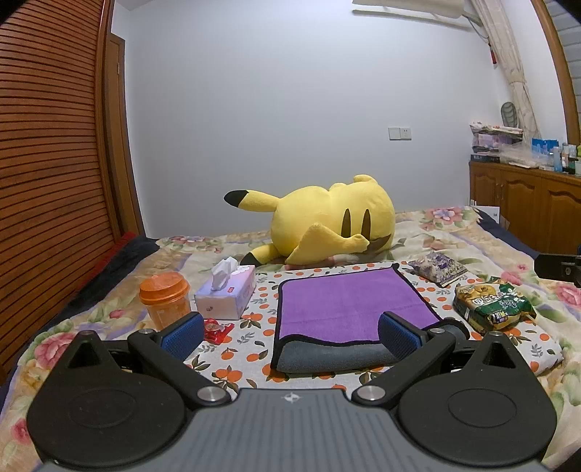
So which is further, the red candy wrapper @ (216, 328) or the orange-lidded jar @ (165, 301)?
The red candy wrapper
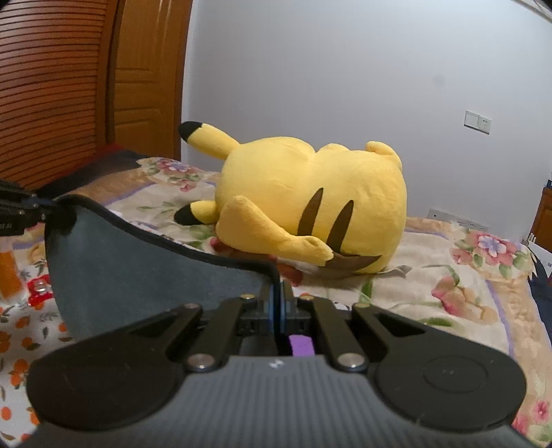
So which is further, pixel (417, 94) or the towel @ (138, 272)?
Pixel (417, 94)
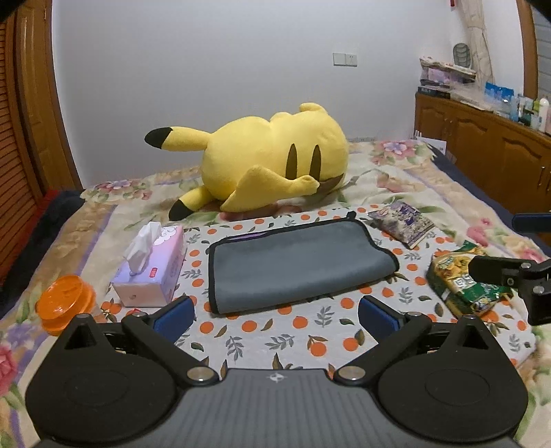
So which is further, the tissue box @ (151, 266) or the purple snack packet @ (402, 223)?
The purple snack packet
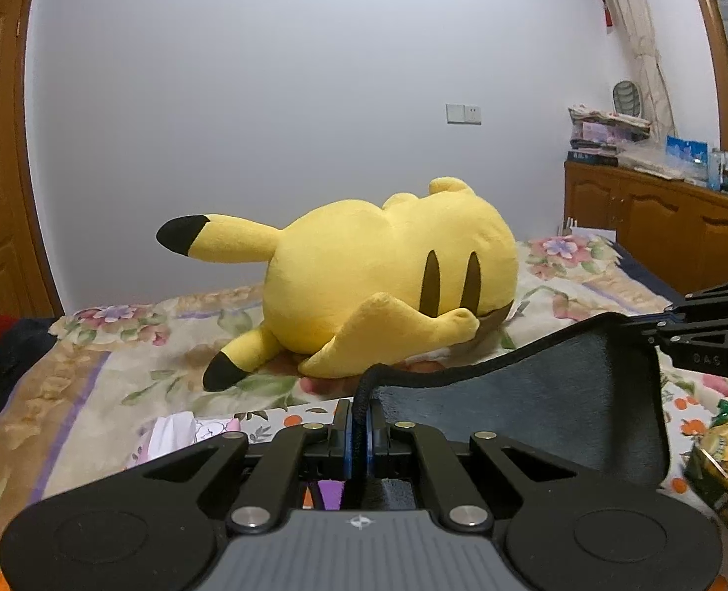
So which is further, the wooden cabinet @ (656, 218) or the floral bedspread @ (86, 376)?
The wooden cabinet
